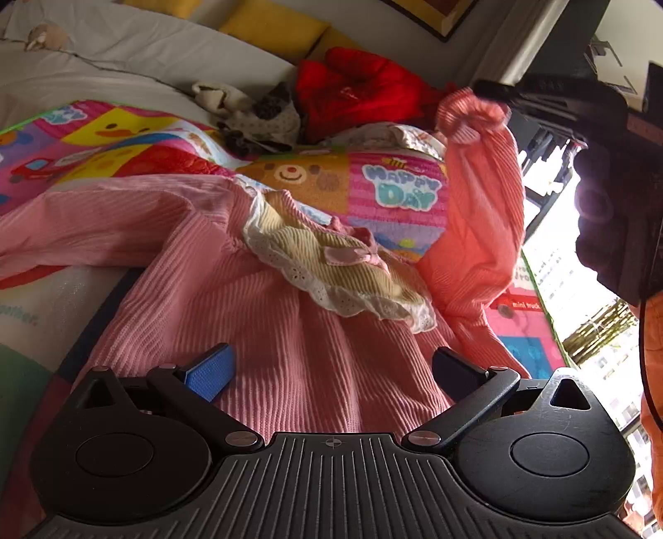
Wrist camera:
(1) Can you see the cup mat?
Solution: no
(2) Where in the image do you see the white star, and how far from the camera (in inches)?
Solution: white star not visible
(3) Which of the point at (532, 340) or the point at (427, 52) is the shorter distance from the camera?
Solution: point at (532, 340)
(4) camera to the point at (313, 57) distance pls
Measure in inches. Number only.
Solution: 41.3
